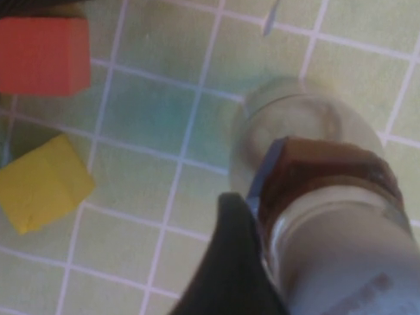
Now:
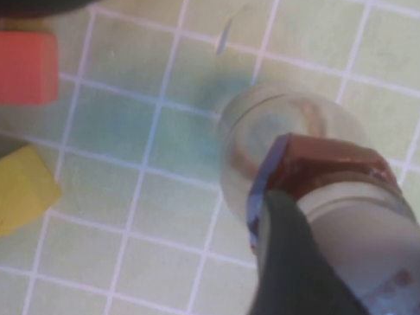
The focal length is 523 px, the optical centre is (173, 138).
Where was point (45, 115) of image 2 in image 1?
[77, 103]
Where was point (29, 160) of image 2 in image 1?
[60, 154]
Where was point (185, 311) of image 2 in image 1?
hidden
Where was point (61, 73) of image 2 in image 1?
[93, 59]
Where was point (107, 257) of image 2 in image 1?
[143, 251]
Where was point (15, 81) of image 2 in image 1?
[43, 71]
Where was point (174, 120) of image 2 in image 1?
[214, 109]
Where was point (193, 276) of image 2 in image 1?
hidden
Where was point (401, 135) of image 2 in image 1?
out of view
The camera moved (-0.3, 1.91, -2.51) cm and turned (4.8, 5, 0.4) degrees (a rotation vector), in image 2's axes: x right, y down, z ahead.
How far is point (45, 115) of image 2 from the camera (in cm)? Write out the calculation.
Same point in image 1: (77, 103)
Lens distortion: small
Corrected for the turn = (77, 103) rotated by (-4.8, -5, -0.4) degrees = (29, 147)
Shift in y = 147 - 115 = 32 px
Pixels from centre = 147 - 138 = 9 px
Depth = (focal length * move down - pixels from centre * move ahead) / shift = (523 * 1.91 - 9 * (-2.51)) / 32 = (998.93 - (-22.59)) / 32 = 1021.52 / 32 = 31.9 cm
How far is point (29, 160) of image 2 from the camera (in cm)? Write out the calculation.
Same point in image 1: (60, 154)
Lens distortion: small
Corrected for the turn = (60, 154) rotated by (-4.8, -5, -0.4) degrees = (11, 200)
Shift in y = 200 - 160 = 40 px
Pixels from centre = 200 - 138 = 62 px
Depth = (focal length * move down - pixels from centre * move ahead) / shift = (523 * 1.91 - 62 * (-2.51)) / 40 = (998.93 - (-155.62)) / 40 = 1154.55 / 40 = 28.9 cm
